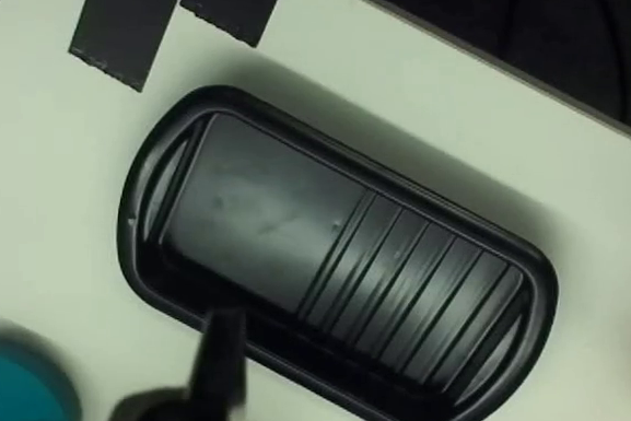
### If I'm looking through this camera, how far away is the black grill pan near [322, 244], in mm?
Approx. 486mm.

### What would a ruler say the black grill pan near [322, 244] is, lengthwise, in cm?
Approx. 25.7cm.

